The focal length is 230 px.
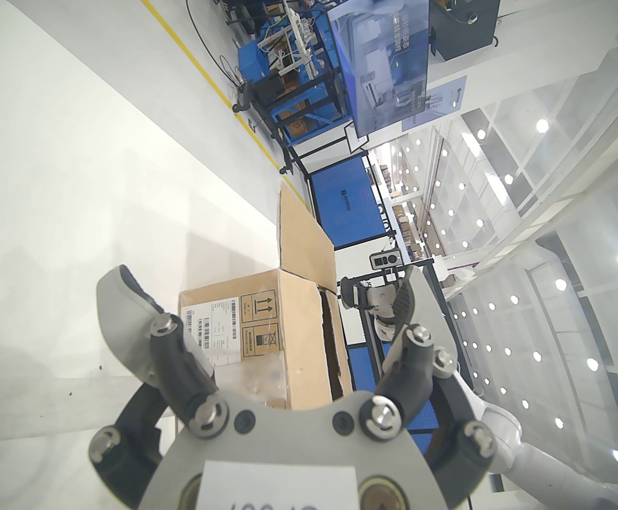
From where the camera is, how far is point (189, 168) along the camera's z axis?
416 mm

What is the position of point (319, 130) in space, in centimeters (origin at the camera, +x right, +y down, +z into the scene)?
(35.4, -185.7, 328.5)

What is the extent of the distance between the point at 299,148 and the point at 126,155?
371.6cm

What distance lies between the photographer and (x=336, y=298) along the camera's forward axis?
51.5 centimetres

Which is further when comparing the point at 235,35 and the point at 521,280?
the point at 521,280

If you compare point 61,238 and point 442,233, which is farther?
point 442,233

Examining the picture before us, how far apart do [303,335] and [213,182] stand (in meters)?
0.364

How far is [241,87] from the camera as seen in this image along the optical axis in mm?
2308

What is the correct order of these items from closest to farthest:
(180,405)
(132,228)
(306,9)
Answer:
(180,405), (132,228), (306,9)

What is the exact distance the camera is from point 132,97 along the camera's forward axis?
3.652 feet

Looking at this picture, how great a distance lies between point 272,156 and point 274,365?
2948 millimetres

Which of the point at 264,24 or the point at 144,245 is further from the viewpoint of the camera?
the point at 264,24

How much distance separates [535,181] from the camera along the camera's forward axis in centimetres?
340.5

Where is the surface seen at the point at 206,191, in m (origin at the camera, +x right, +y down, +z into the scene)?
(-0.172, -0.133, 0.447)

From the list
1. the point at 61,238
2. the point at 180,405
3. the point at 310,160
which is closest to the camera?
the point at 180,405

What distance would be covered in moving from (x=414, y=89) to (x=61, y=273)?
3281 mm

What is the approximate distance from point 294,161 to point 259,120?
954 millimetres

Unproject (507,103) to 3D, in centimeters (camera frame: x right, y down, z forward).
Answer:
(337.5, -248.6, 337.0)

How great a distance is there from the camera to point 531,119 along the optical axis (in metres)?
3.140

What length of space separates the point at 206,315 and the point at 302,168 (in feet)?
13.093

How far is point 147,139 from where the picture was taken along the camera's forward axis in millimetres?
340

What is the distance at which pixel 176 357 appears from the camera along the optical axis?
0.070 m

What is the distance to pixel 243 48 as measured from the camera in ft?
9.006
